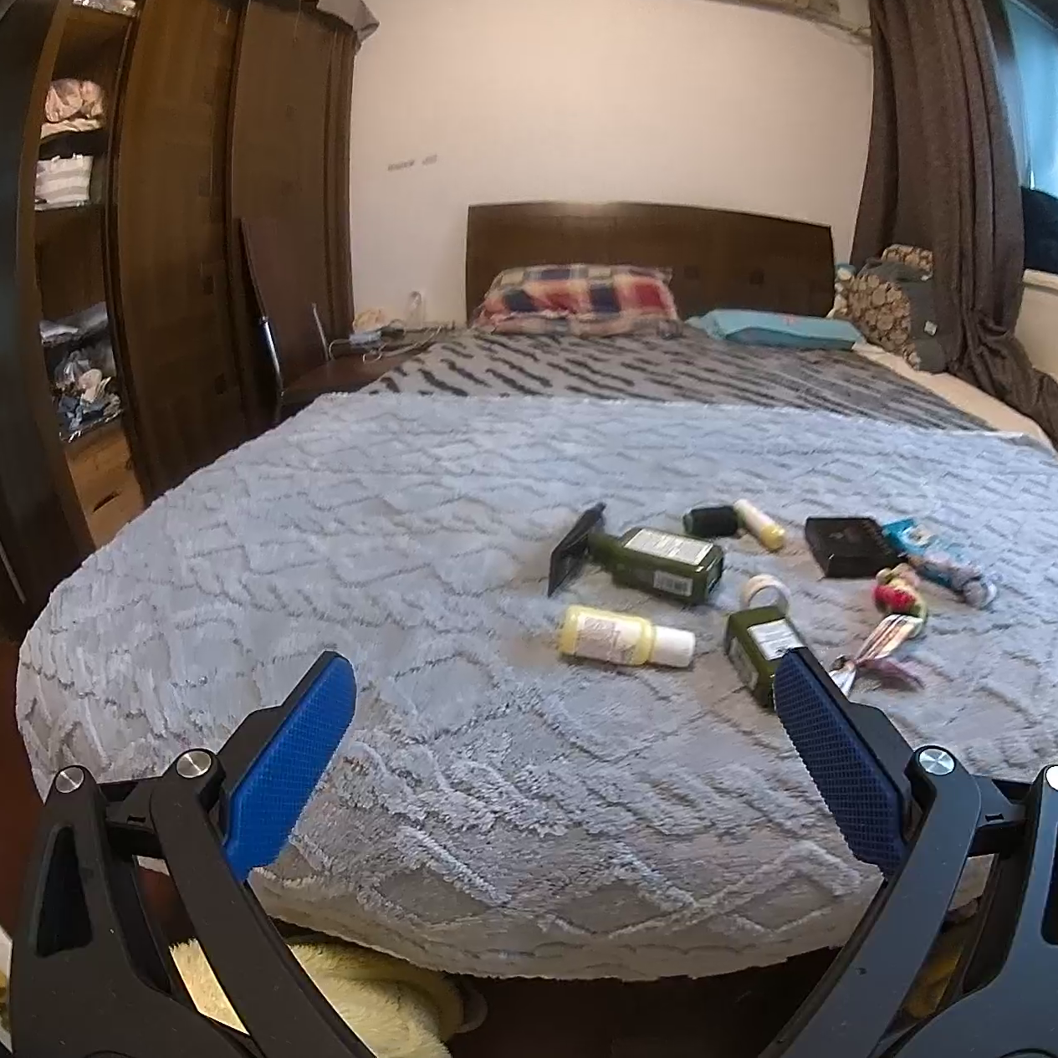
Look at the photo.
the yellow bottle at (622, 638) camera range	28.9cm
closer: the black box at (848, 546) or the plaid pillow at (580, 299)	the black box
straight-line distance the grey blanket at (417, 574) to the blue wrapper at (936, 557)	41.9cm
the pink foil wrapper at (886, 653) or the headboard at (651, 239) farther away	the headboard
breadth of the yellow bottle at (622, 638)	3.1cm
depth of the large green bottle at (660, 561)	35.6cm
